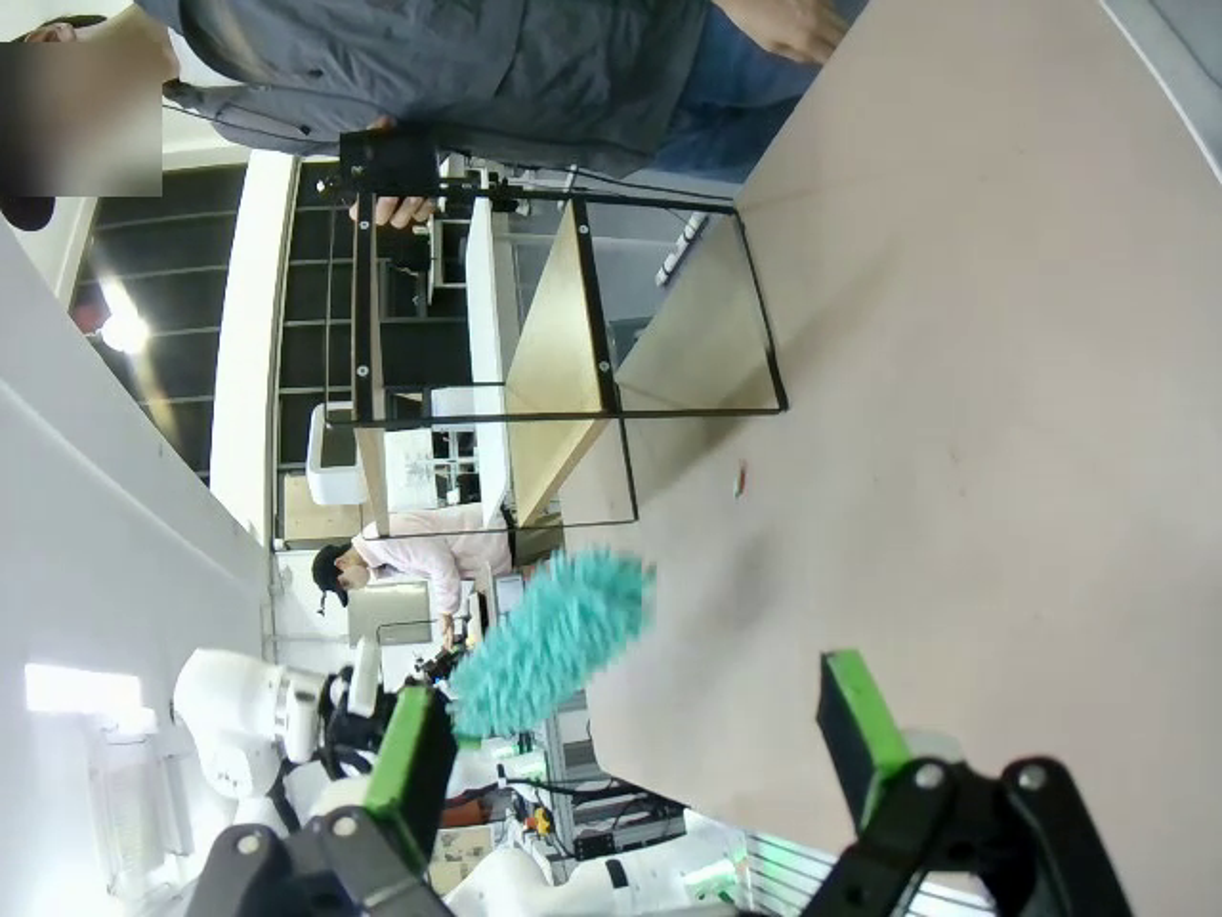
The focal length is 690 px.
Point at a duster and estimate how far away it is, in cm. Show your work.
Location: (554, 639)
Opposite edges: (512, 607), (587, 683)
Size in pixels = √((587 − 512)² + (683 − 607)²) = 107 px
Real size ≈ 10.1 cm
Distance = focal length × real size ÷ size in pixels = 690 × 10.1 ÷ 107 = 65.1 cm
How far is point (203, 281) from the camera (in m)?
5.173
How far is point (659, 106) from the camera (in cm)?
68.9
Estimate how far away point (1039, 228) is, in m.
0.299
